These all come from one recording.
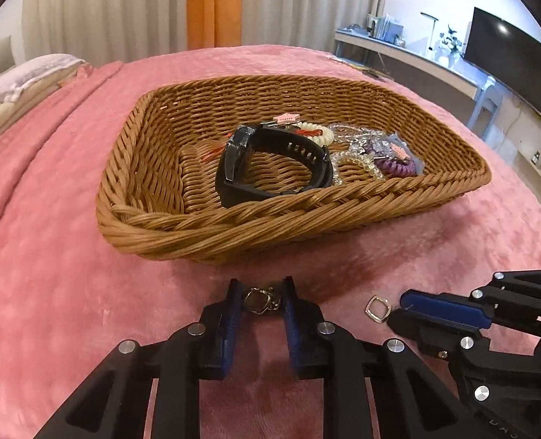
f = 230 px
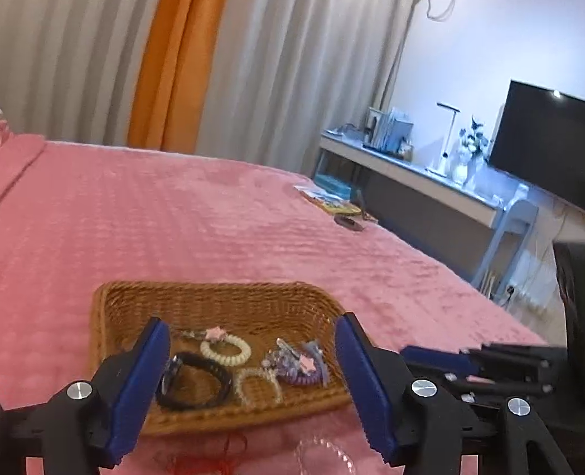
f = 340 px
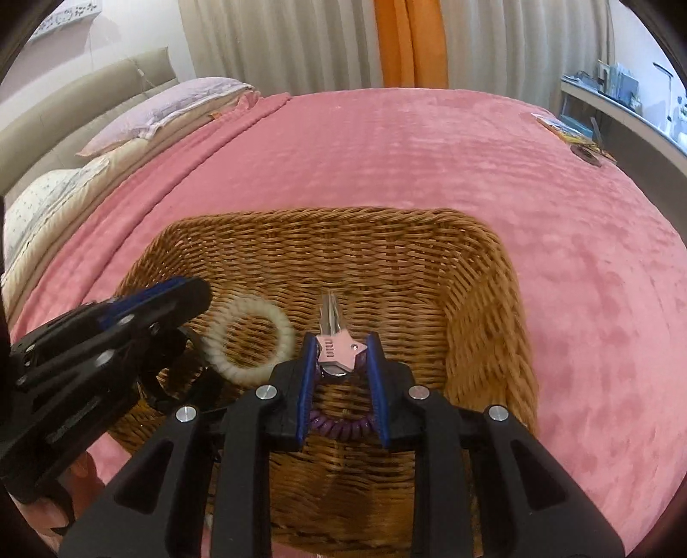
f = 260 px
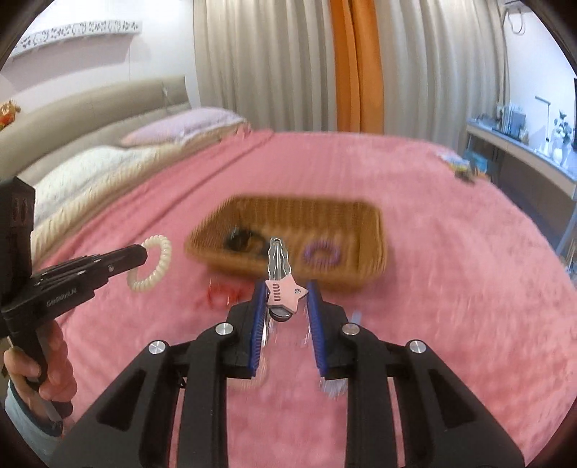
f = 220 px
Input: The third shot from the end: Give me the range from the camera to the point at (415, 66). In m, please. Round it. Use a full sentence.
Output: Measured from the camera, the point at (415, 66) is 2.21 metres away.
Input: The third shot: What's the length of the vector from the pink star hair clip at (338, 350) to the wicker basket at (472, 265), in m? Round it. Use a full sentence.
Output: A straight line from the pink star hair clip at (338, 350) to the wicker basket at (472, 265) would be 0.09 metres long.
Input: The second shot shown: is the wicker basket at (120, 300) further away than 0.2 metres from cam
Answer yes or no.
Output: Yes
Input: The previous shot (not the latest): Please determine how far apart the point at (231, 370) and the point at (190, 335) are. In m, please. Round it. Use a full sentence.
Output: Going straight from the point at (231, 370) to the point at (190, 335) covers 0.04 metres.
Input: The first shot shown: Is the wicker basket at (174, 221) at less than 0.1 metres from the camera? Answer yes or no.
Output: Yes
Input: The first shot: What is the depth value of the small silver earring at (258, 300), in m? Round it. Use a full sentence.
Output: Measured from the camera, the small silver earring at (258, 300) is 0.11 metres away.
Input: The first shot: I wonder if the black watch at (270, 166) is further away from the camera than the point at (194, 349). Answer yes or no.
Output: Yes
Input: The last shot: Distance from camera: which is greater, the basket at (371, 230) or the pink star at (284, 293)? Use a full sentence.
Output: Between the basket at (371, 230) and the pink star at (284, 293), the object deeper in the scene is the basket.
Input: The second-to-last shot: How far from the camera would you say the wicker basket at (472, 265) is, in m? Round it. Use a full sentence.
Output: The distance between the lens and the wicker basket at (472, 265) is 0.15 metres.
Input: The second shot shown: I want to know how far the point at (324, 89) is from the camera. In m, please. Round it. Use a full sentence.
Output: The point at (324, 89) lies at roughly 2.21 metres from the camera.
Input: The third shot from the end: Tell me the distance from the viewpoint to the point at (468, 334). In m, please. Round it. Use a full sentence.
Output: From the lens, the point at (468, 334) is about 0.57 metres away.
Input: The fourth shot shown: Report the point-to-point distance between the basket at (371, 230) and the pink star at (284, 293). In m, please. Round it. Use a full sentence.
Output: Measured in 3D, the distance from the basket at (371, 230) to the pink star at (284, 293) is 0.25 metres.
